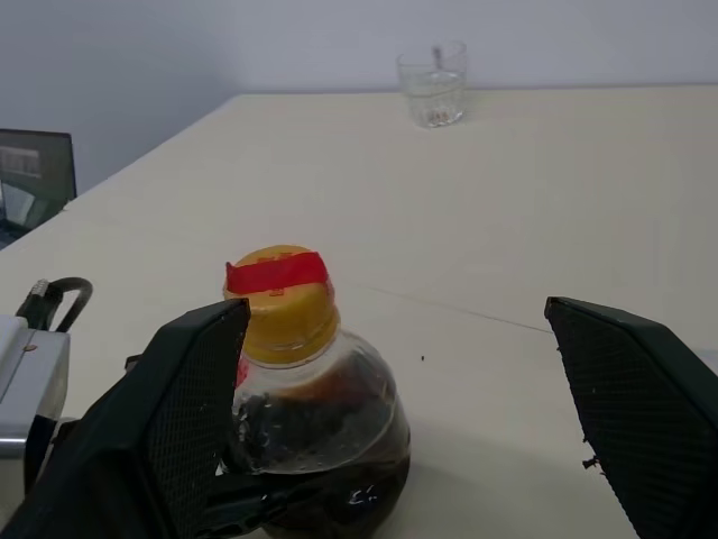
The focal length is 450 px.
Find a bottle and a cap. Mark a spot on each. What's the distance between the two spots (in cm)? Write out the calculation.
Bottle: pixel (318, 407), depth ≈ 14.7 cm
Cap: pixel (285, 283), depth ≈ 12.0 cm
Difference in the image plane ≈ 4.2 cm
Depth difference = 14.7 − 12.0 = 2.7 cm
Total distance = √(difference in the image plane² + depth difference²) = √(4.2² + 2.7²) = 5.0 cm
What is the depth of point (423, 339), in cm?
30.3
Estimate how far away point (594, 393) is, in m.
0.08
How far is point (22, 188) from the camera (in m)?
0.86
